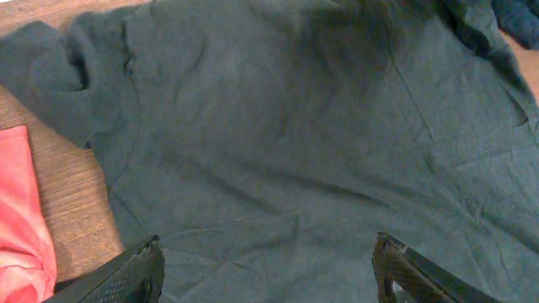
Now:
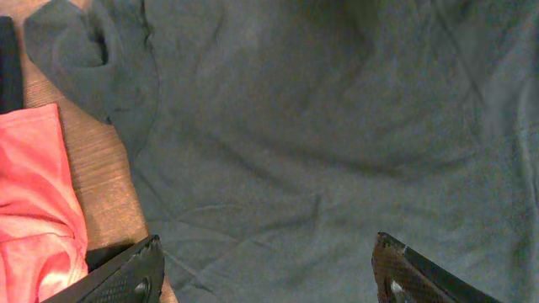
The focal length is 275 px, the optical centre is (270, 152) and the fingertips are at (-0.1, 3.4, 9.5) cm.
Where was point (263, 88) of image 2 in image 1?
[243, 115]
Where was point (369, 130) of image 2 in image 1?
[340, 156]
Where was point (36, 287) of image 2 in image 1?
out of view
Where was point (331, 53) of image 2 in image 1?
[304, 85]
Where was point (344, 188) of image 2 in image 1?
[320, 208]
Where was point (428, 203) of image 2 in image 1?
[395, 222]
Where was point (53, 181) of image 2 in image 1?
[19, 208]
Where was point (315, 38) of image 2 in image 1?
[290, 71]
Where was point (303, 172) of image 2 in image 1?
[282, 194]
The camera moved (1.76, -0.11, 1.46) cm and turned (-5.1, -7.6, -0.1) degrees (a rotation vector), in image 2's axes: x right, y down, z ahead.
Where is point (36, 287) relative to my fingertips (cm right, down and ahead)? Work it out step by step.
In image 1: out of view, so can't triangulate
Estimated depth ≈ 23.6 cm
Right of the camera ≈ -20.4 cm
Down from the camera ≈ 11.8 cm
Offset = (right, down, depth) − fingertips = (-20.4, 11.8, 23.6) − (-0.1, 3.4, 9.5) = (-20.3, 8.4, 14.1) cm
Between the fingers? no
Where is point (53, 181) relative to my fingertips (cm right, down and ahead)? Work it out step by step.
In image 1: (19, 208)
Lens distortion: small
Corrected for the turn = (19, 208) rotated by (5.1, 7.6, 0.1) degrees = (81, 178)
Parallax in x = 81 − 53 = 28 px
Pixels from centre = 81 − 270 = -189 px
Depth = (focal length × move right − pixels from centre × move ahead) ÷ parallax = (275 × 1.76 − (-189) × 1.46) ÷ 28 = (484 − (-275.94)) ÷ 28 = 759.94 ÷ 28 = 27.1 cm
Right of the camera ≈ -21.7 cm
Down from the camera ≈ 2.9 cm
Offset = (right, down, depth) − fingertips = (-21.7, 2.9, 27.1) − (-0.1, 3.4, 9.5) = (-21.6, -0.5, 17.6) cm
Between the fingers? no
